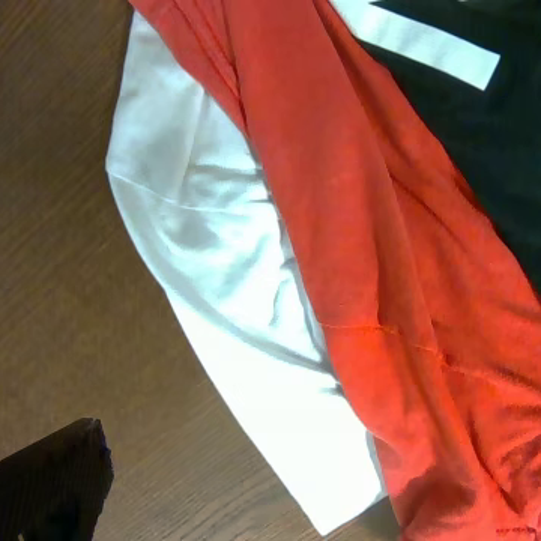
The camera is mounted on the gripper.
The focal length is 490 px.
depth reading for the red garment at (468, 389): 22.7 cm
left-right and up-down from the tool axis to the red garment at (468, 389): right 6.1 cm / down 7.4 cm
